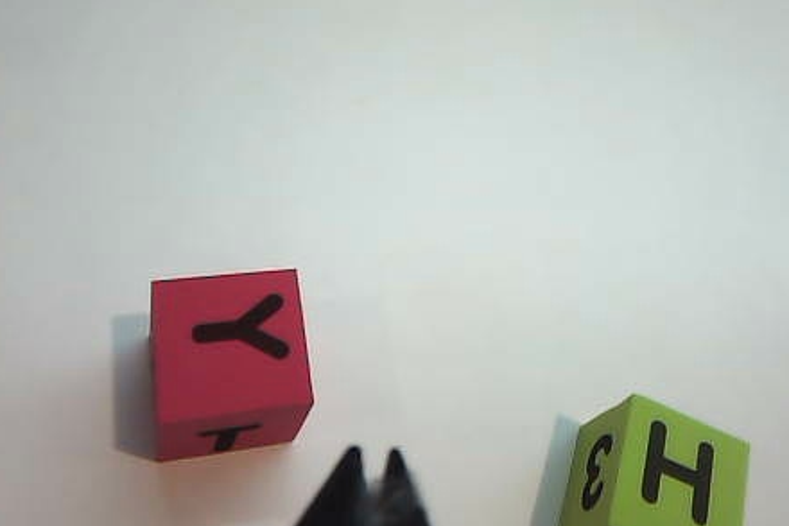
For my lab report, what is the width of the red block at (230, 349)?
1: 142 mm
2: 29 mm
3: 83 mm
4: 49 mm
4
Tell me how far into the scene the green block at (657, 485) sits, measured from the camera.
1: 155 mm
2: 567 mm
3: 296 mm
3
